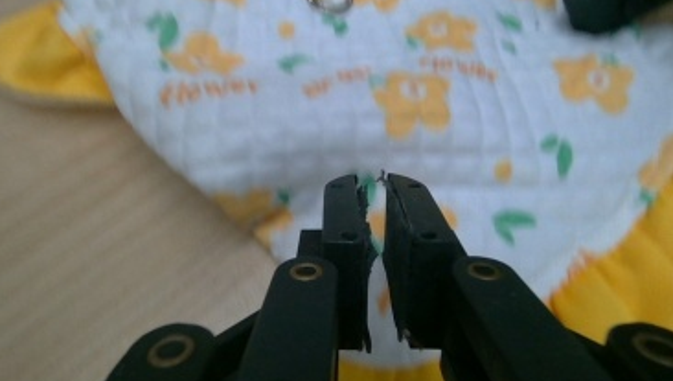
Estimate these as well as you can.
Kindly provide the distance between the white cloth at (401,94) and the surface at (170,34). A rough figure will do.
90mm

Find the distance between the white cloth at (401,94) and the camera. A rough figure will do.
143mm

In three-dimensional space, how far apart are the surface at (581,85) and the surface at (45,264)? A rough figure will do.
200mm

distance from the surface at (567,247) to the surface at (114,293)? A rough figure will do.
147mm

